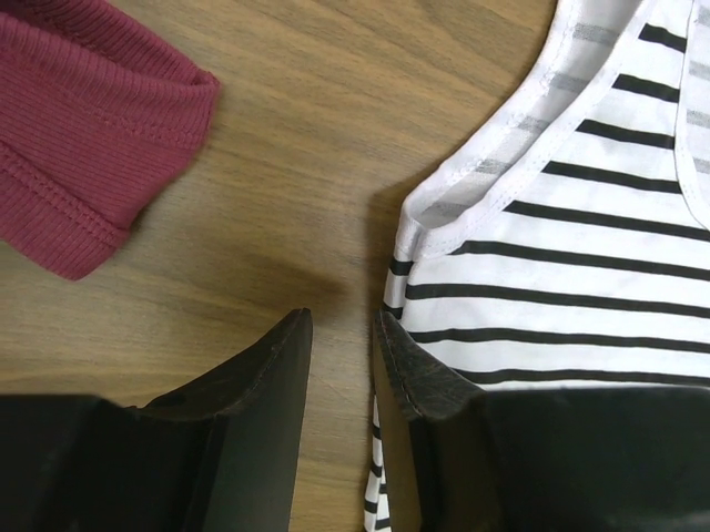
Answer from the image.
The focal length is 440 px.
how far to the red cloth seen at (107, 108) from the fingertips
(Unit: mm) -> That's about 91 mm.
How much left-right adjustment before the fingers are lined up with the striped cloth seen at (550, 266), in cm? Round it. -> Roughly 9 cm to the right.
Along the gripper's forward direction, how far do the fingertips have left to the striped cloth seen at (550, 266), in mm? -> About 34 mm.
